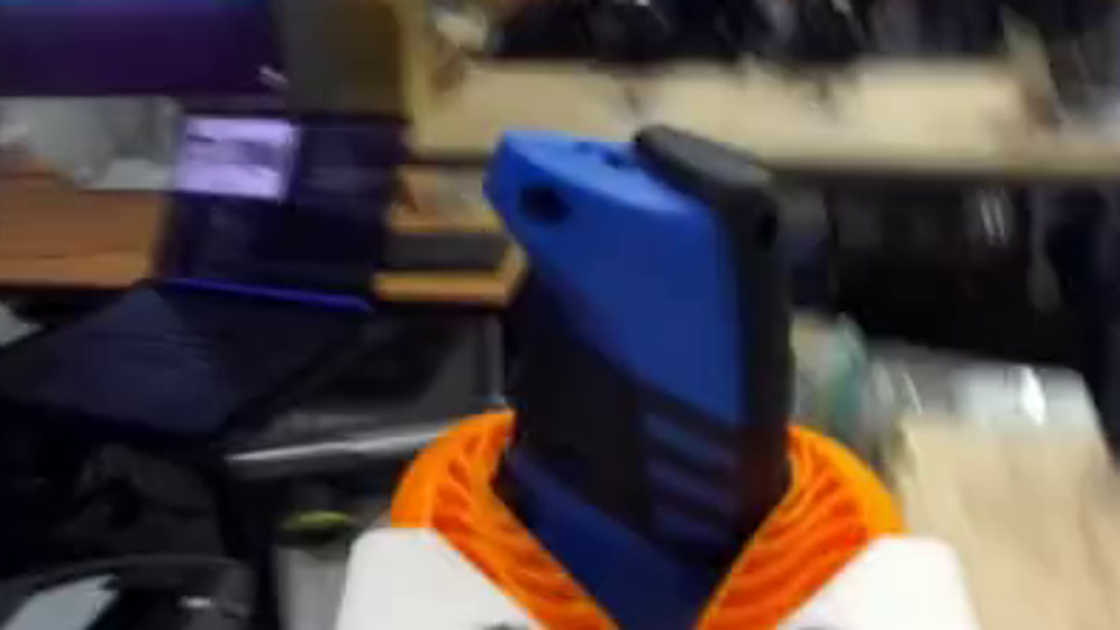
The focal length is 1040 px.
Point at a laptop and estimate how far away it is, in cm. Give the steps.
Location: (250, 313)
Opposite edges: (113, 424), (373, 116)
Apparent span = sqrt((373 - 113)^2 + (424 - 116)^2) = 403 px
Physical span: about 39.8 cm
Depth = focal length * physical span / apparent span = 1040 * 39.8 / 403 = 102.7 cm
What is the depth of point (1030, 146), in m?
2.28
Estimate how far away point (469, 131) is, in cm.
216.6
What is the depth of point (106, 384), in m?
0.92
